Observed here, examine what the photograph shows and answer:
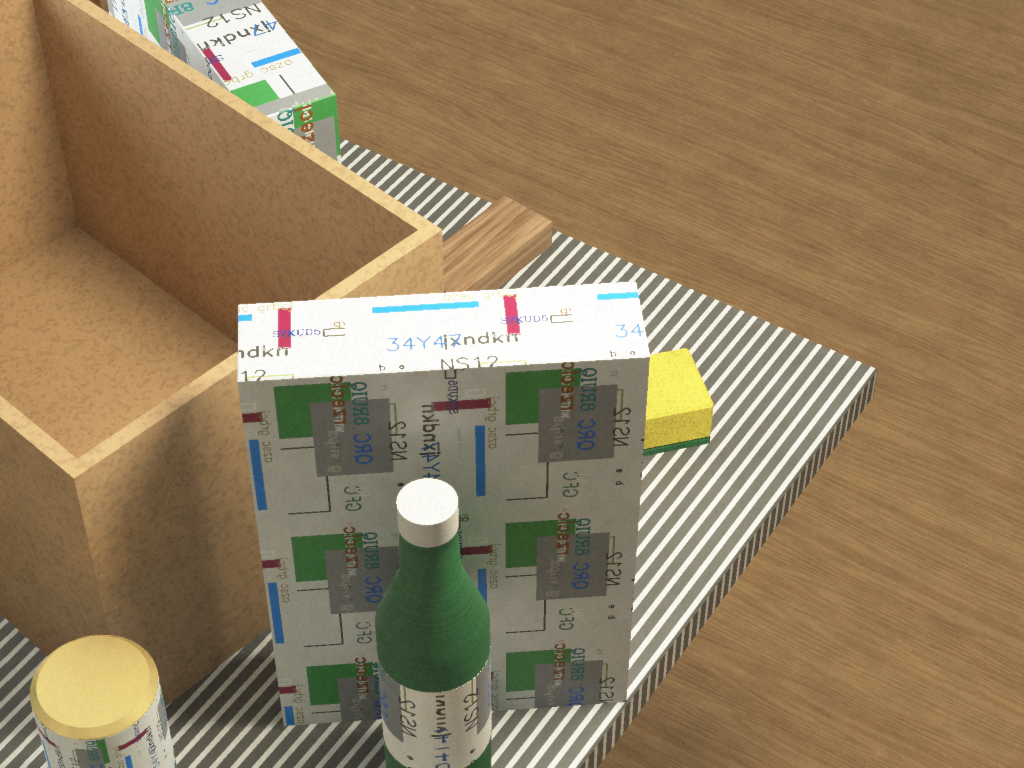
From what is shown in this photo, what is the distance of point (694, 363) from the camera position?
4.429ft

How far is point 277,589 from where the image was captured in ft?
3.621

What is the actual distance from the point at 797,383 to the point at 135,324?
454 millimetres

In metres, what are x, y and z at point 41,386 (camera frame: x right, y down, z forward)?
(-0.314, 0.002, 1.381)

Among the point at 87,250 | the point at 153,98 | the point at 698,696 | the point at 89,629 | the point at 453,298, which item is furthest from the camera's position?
the point at 698,696

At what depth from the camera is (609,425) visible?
1034 mm

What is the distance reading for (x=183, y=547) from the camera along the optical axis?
44.66 inches

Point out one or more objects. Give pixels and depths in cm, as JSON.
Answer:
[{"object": "block", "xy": [494, 247], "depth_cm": 144.5}]

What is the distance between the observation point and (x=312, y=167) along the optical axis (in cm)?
121.1

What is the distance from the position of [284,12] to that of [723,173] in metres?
0.746

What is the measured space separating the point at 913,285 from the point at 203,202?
1568 millimetres

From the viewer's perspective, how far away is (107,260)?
1.468 m

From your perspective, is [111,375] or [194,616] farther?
[111,375]

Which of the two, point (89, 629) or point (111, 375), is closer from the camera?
point (89, 629)

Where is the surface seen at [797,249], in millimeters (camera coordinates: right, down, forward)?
(383, -180, 2771)

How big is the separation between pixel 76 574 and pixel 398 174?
1.717 ft

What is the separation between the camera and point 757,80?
9.940 feet

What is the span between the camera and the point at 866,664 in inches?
90.19
